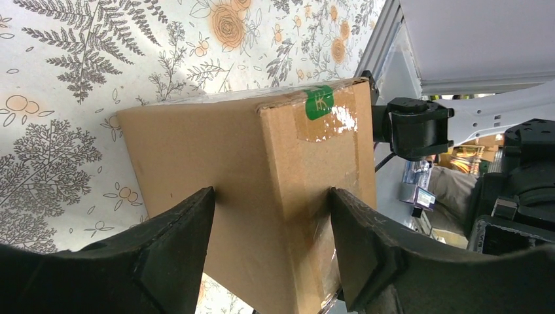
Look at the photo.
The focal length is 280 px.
1. How much further from the lens than the surface at (167, 167) is the surface at (368, 47)? A rough figure will do.
34 centimeters
2. So is the surface at (461, 142) further from the camera than 24 centimeters, would you say? (Y/N)
Y
3. Need the farther of the surface at (203, 202) and the surface at (512, 24) from the camera.
The surface at (512, 24)
4. Find the depth of the surface at (207, 79). A rough figure will do.
29 centimeters
5. Depth reading at the surface at (129, 51)? A rough figure will do.
23 centimeters
6. How far is it from the surface at (167, 167) over to the surface at (129, 51)? A rough figure will do.
12 centimeters
